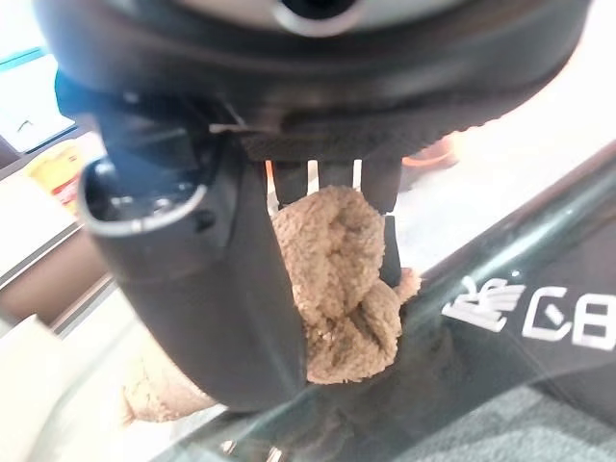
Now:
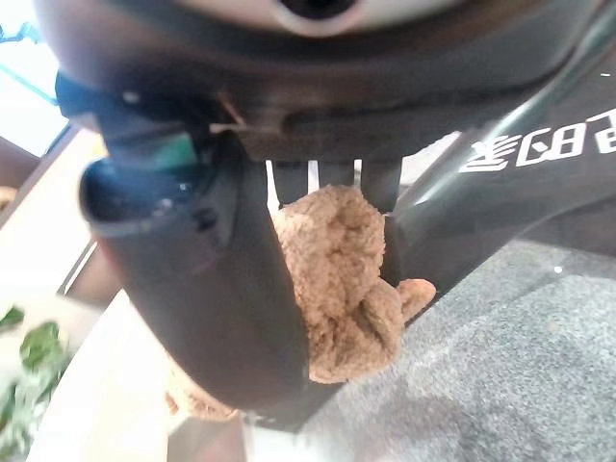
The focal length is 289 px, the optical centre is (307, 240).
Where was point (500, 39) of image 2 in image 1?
on the gripper
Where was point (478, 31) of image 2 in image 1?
on the gripper
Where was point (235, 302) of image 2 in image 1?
on the gripper
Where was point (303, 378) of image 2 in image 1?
on the gripper
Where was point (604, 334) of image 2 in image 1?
out of view
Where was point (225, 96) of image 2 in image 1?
on the gripper
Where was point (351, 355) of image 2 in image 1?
moved
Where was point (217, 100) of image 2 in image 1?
on the gripper
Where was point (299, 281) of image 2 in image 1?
moved
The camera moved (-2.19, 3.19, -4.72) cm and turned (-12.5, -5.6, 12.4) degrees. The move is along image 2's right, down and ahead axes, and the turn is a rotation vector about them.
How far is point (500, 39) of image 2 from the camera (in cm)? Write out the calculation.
Match in image 1: it moves with the camera, so can't triangulate
Depth by eye: about 4.1 cm
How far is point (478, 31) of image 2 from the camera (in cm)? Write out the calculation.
Match in image 1: it moves with the camera, so can't triangulate
Depth by eye: about 4.0 cm
